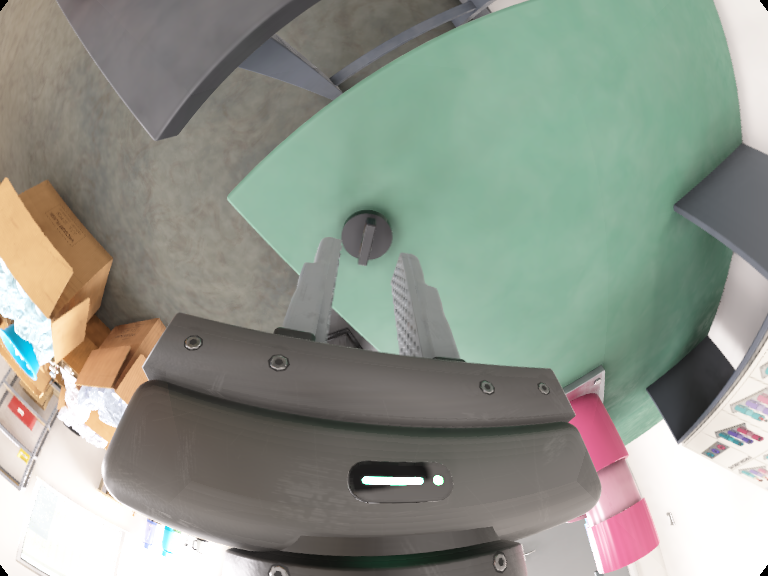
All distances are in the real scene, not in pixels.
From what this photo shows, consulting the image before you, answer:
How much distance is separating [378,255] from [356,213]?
0.031 m

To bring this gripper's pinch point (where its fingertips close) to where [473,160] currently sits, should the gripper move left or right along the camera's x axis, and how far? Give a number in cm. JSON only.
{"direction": "right", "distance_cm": 6.5}

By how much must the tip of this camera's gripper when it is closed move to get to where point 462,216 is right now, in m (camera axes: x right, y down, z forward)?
(0.061, -0.034, 0.030)

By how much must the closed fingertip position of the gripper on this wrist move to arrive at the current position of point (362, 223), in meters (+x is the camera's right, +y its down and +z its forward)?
(-0.004, -0.026, 0.020)

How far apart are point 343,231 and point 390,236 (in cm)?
3.0

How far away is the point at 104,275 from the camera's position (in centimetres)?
90.9

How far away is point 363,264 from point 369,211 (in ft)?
0.109

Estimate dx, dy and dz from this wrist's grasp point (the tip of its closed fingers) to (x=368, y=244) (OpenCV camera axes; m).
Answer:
(0.000, -0.012, 0.016)

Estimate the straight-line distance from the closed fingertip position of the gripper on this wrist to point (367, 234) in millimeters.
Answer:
21

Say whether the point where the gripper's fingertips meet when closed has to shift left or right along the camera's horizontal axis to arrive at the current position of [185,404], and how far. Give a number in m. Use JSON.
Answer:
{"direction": "left", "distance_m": 0.028}

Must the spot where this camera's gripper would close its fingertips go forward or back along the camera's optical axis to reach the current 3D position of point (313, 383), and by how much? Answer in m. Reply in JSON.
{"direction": "back", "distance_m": 0.096}

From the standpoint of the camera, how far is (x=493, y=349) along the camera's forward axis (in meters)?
0.259

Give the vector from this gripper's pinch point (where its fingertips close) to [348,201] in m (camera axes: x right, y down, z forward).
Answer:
(-0.013, -0.040, 0.021)

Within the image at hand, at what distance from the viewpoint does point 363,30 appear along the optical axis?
0.578 meters

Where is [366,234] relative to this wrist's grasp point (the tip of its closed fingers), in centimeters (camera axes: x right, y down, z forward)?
(-0.1, -1.7, 1.2)

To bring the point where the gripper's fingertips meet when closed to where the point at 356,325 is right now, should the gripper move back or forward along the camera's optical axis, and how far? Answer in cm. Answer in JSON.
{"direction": "forward", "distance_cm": 7.9}

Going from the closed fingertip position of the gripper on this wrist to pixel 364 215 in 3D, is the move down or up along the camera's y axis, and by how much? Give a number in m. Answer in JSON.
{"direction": "up", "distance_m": 0.030}

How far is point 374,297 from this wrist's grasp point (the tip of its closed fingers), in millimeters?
68

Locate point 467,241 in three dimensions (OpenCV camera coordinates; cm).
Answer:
(5.9, -3.3, 19.3)

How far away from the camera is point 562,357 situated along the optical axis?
280mm
